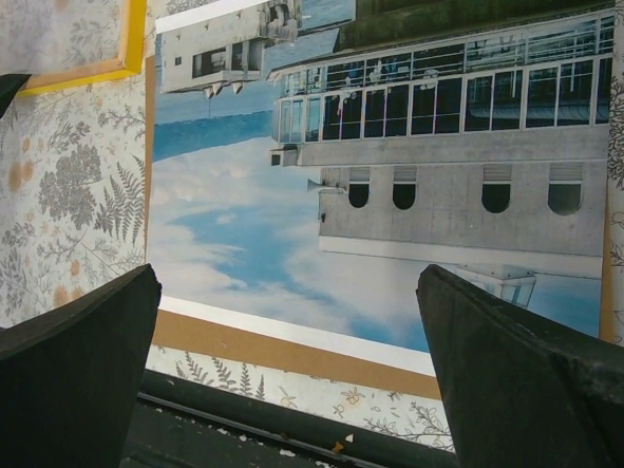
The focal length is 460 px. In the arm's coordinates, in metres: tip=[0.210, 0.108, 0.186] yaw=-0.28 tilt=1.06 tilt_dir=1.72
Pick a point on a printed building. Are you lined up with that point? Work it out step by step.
Printed building: at (445, 116)
Where the gripper would land, going straight down: (455, 256)
Error right in the picture ≈ -0.005 m
Error up in the picture ≈ 0.091 m
Picture right, in the arm's axes = (cos(yaw), sin(yaw)) = (cos(-0.28), sin(-0.28)) = (0.961, -0.276)
Picture up, in the arm's axes = (-sin(yaw), cos(yaw)) = (0.276, 0.961)
Move = error right × picture right + error up × picture up = -0.005 × (0.961, -0.276) + 0.091 × (0.276, 0.961) = (0.020, 0.089) m
Goal = tip + move = (0.210, 0.108) + (0.020, 0.089) = (0.230, 0.197) m
Length of the move = √(0.020² + 0.089²) = 0.091 m
Lined up (within 0.02 m)? 0.091 ≥ 0.02, so no
